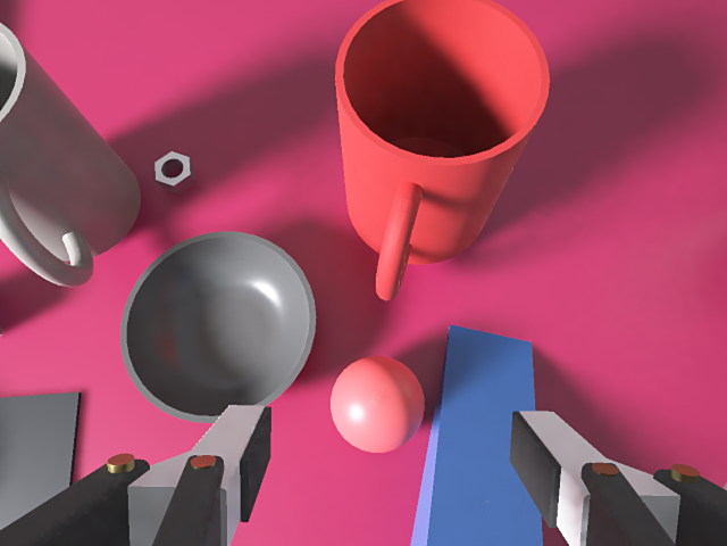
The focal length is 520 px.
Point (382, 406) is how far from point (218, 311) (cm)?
10.6 centimeters.
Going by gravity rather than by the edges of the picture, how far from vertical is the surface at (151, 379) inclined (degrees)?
23 degrees.
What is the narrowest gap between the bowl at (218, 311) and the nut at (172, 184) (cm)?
4.7 centimeters.
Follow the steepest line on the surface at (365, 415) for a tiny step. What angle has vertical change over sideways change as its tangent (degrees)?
24 degrees.
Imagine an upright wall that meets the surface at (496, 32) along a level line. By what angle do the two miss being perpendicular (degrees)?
90 degrees.
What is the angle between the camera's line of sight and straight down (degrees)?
19 degrees.
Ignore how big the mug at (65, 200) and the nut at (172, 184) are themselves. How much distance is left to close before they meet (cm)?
1.3 centimeters.
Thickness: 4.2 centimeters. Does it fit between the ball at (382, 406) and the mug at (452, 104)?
No.
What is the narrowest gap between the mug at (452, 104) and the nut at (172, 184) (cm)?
8.8 centimeters.
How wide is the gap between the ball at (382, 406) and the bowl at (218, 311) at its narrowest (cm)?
1.7 centimeters.
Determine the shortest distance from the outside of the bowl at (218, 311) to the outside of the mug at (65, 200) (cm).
2.0 centimeters.
